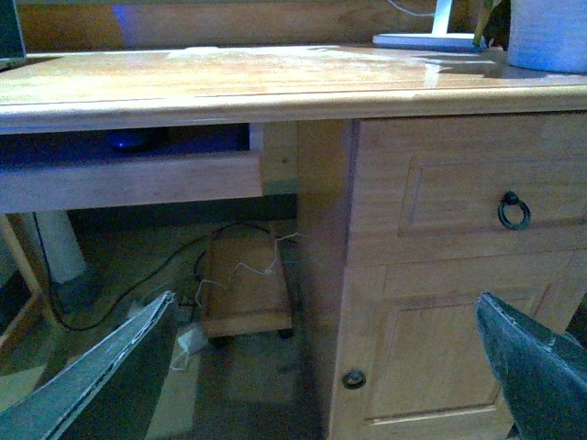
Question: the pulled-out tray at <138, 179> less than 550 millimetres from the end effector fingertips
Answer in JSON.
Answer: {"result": true}

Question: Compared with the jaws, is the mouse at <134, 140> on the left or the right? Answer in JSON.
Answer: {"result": "left"}

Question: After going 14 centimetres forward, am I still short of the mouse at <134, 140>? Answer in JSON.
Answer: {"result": true}

